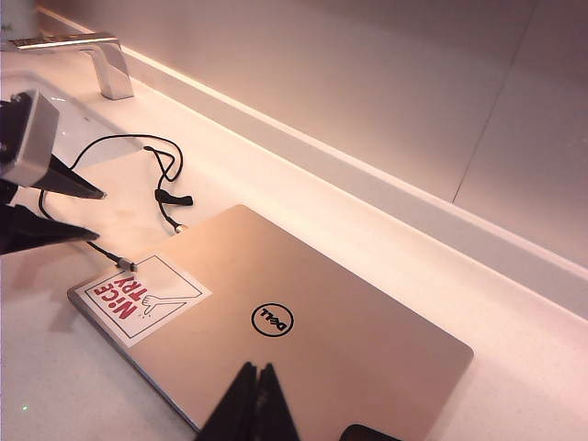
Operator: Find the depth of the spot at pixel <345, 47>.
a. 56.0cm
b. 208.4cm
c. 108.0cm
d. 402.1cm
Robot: a
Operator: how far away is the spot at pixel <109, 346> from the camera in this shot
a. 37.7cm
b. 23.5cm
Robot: a
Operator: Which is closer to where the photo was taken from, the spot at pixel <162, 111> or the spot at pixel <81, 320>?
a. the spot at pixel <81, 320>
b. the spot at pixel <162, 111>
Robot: a
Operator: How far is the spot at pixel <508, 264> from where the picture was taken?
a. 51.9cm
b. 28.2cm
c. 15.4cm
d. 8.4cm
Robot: a
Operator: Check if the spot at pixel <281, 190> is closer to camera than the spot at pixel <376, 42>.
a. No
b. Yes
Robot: a
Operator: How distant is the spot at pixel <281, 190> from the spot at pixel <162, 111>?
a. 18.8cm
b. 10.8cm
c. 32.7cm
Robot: c
